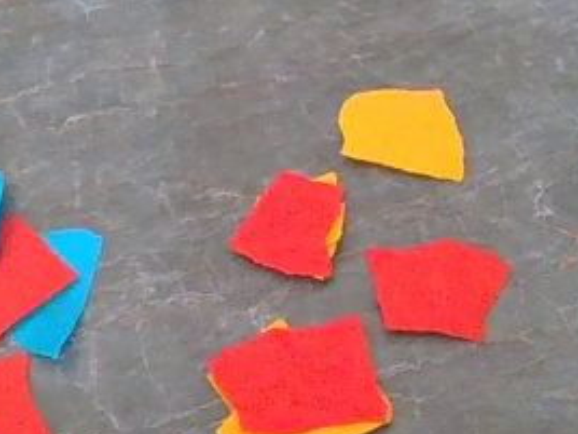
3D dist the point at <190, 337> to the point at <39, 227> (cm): 11.4
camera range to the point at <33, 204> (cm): 44.6
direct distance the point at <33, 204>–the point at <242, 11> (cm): 18.6
